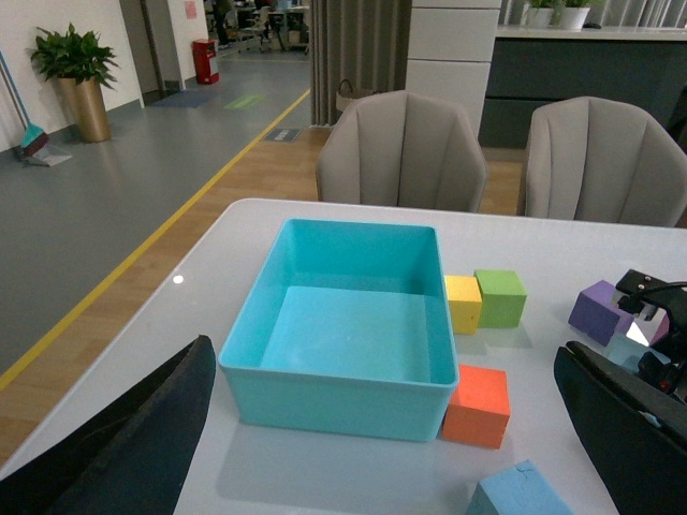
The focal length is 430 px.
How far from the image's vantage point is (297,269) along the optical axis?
0.733 meters

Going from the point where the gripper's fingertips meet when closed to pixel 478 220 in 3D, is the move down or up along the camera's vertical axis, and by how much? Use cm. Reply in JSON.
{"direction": "up", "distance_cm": 11.6}

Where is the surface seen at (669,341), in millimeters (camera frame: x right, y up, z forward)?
(333, -80, 433)

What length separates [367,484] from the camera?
433 mm

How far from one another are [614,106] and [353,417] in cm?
102.0

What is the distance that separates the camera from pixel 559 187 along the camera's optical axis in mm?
1068

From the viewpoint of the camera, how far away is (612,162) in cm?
104.1

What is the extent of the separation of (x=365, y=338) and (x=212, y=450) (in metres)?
0.245

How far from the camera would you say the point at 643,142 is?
1020mm

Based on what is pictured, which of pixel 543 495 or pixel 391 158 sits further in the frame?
pixel 391 158

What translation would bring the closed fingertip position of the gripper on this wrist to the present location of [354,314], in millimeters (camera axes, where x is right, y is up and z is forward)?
(9, -57, 549)

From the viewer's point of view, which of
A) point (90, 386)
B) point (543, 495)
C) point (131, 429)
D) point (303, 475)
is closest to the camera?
point (131, 429)

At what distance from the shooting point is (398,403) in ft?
1.403

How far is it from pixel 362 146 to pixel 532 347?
66.3 cm

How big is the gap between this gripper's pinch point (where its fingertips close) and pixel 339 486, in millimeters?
388

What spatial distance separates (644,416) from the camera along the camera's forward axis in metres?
0.074

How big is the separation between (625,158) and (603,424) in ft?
3.870

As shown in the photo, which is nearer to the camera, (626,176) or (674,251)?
(674,251)

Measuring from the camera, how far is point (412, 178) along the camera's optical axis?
1.095 m

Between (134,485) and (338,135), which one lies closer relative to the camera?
(134,485)

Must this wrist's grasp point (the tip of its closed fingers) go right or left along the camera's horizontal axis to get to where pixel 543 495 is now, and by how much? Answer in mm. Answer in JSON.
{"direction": "right", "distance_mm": 159}

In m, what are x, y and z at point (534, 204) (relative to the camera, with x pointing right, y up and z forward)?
(0.478, 0.148, 1.067)

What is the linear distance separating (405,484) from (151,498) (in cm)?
41.2

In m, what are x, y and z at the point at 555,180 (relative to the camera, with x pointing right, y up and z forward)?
(0.530, 0.206, 1.062)

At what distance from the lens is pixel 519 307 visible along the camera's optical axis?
60.1 centimetres

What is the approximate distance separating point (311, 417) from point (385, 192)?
29.99 inches

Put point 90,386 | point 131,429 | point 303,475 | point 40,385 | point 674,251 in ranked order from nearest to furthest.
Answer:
point 131,429, point 303,475, point 90,386, point 674,251, point 40,385
